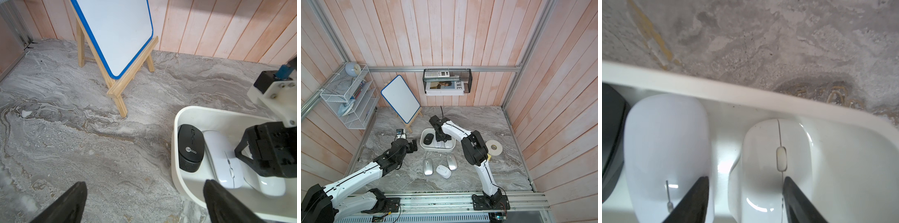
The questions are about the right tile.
I'm the arm. In my wrist camera, how far is the glossy white mouse located at <759, 150> above or below where I'm pointing? 1.9 cm up.
How far above or below the gripper's pointing line does the matte white mouse located at <667, 137> sit in the in-hand camera? 3.1 cm up.
How far to go forward till I'm level with the glossy white mouse located at <759, 150>? Approx. 1.0 cm.
How far must the end effector move forward until its tips are level with the matte white mouse located at <667, 137>? Approx. 0.8 cm.
How far sideways must you move the gripper to be aligned with the glossy white mouse located at <759, 150>? 0.8 cm right.
